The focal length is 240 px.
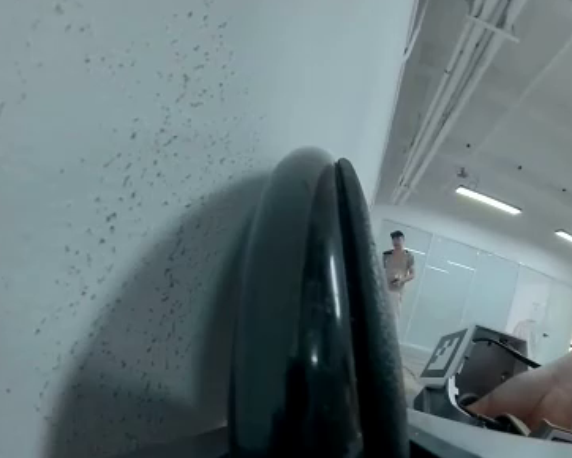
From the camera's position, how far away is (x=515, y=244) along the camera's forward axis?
331.1 centimetres

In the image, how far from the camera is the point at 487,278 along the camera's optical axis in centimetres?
336.3

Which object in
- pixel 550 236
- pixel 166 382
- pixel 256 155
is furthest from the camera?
pixel 550 236

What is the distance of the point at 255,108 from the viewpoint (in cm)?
8.5

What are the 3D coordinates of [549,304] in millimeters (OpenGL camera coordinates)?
(5173, -1170, -2789)

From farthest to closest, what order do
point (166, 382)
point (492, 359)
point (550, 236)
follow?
point (550, 236), point (492, 359), point (166, 382)

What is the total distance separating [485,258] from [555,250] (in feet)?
5.809

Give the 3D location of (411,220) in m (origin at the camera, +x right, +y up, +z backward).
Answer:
(2.278, 0.245, -4.050)

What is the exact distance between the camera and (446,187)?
3756 millimetres

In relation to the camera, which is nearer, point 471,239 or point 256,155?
point 256,155

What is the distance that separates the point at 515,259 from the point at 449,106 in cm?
361.8

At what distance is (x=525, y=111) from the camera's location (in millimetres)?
2032

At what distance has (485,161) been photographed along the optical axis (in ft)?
10.281

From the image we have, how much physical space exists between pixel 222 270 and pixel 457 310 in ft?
15.554

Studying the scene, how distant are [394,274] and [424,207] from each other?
174.8 centimetres

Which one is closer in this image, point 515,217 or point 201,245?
point 201,245

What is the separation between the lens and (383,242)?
162.76 inches

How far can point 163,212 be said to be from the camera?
5.8 centimetres

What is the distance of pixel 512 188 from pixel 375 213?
2.603m

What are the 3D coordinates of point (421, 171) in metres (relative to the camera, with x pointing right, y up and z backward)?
(1.757, 0.858, -2.929)

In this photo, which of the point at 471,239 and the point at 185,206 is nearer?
the point at 185,206

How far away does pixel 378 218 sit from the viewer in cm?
424.5

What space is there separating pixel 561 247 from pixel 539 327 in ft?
5.959
